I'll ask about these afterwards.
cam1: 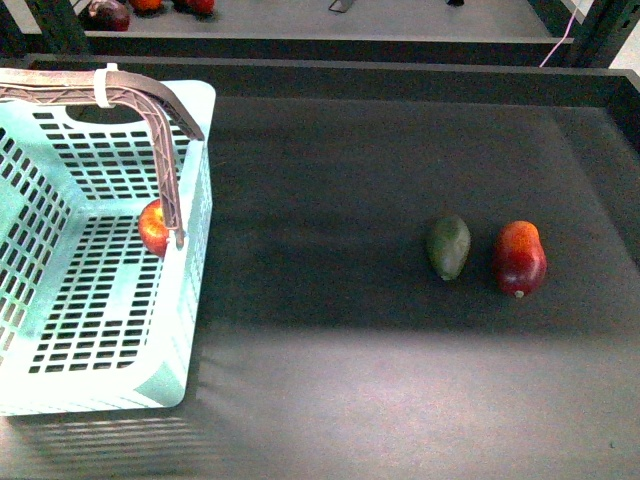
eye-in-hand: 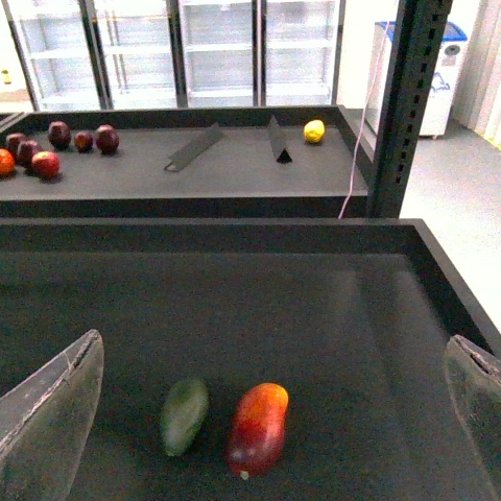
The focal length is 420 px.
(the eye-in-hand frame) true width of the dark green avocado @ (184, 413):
5 cm
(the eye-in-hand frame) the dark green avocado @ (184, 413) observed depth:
49 cm
